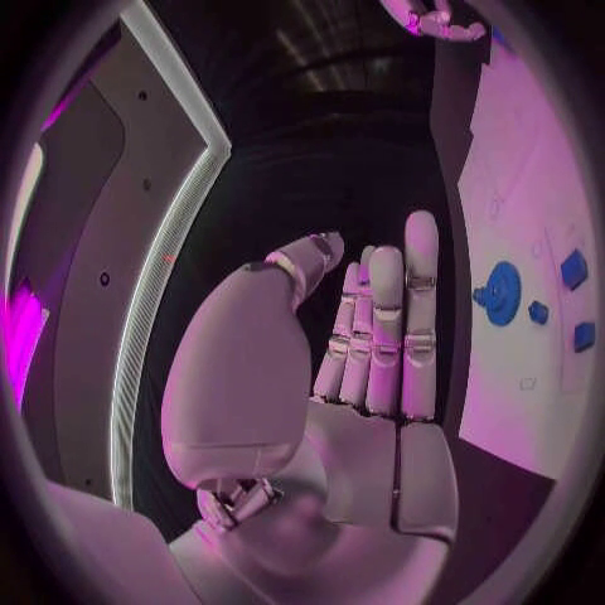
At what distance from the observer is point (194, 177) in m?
1.449

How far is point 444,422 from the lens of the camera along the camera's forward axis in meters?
0.228

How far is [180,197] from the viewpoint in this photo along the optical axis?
1.406 metres

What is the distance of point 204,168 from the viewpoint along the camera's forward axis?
4.887 ft

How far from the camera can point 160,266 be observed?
134.9cm

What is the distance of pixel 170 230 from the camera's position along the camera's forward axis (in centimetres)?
138.4
